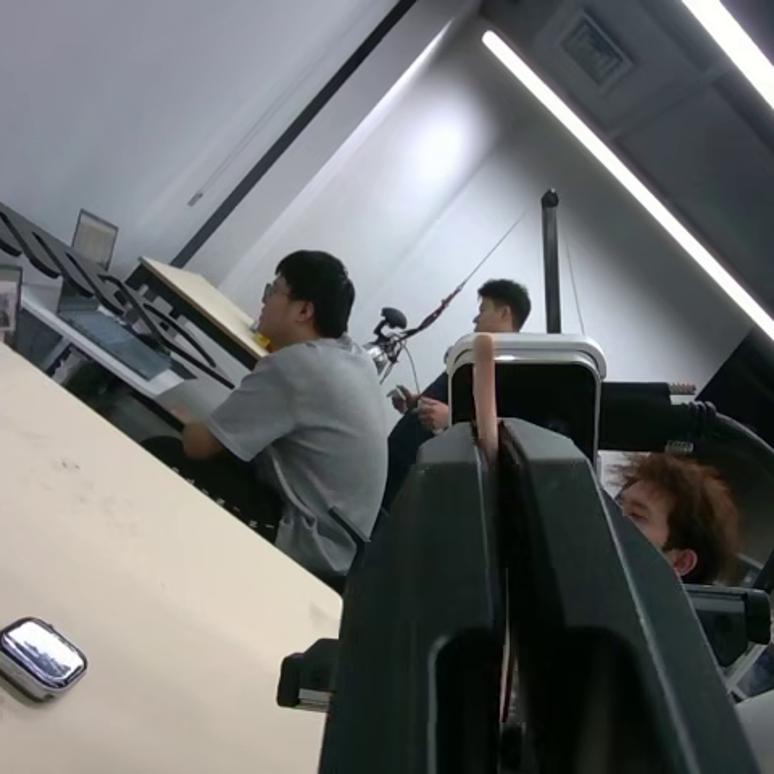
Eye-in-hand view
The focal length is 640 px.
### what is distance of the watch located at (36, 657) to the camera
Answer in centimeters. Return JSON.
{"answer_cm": 26.5}

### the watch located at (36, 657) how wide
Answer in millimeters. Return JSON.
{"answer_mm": 38}

